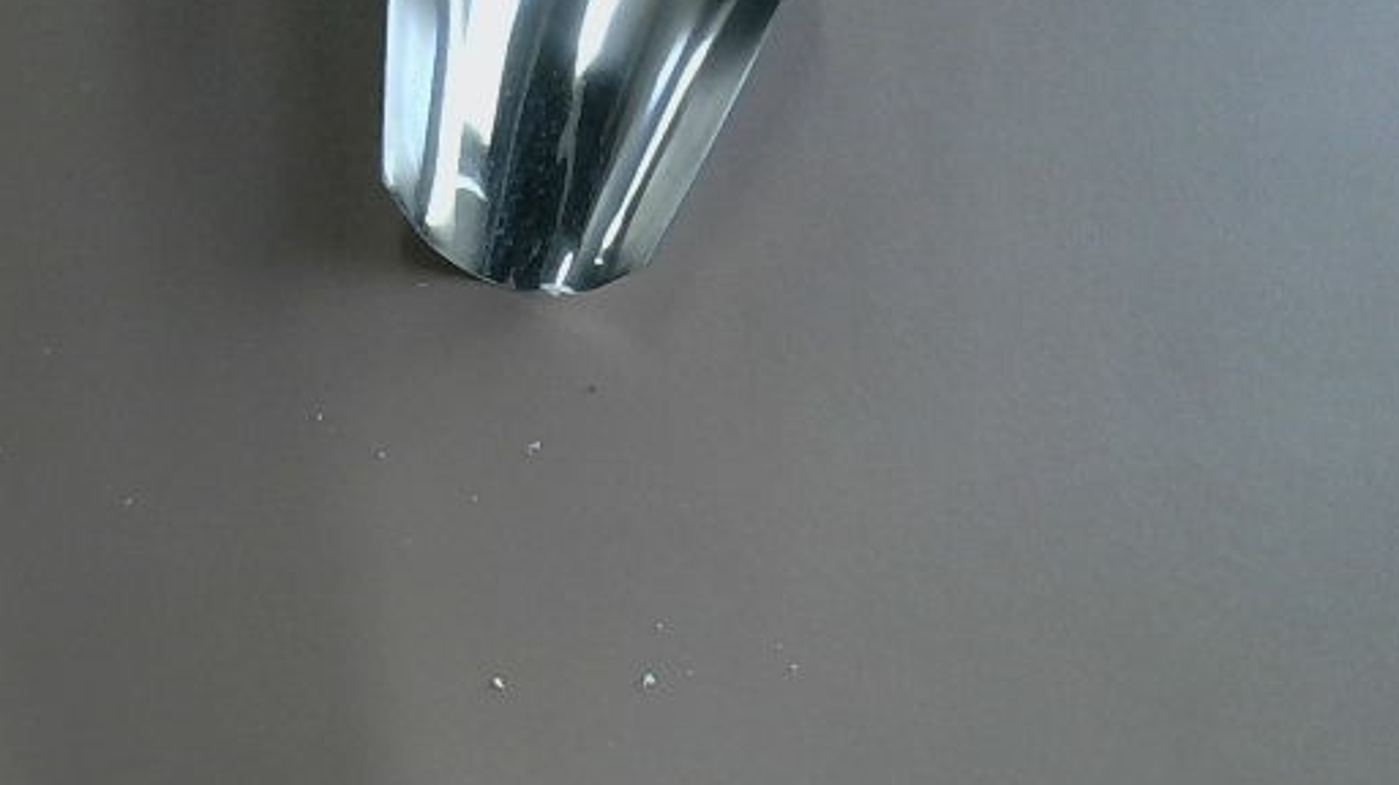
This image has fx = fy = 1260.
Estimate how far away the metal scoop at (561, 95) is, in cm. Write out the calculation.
Actual size ≈ 8.4 cm
Edge pixels: (383, 95), (737, 95)
Apparent size = 737 - 383 = 354 px
Distance from the camera = focal length × actual size / apparent size = 1260 × 8.4 / 354 = 29.9 cm
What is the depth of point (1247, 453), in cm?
32.4
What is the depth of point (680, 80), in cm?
30.0
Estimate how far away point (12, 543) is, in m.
0.326
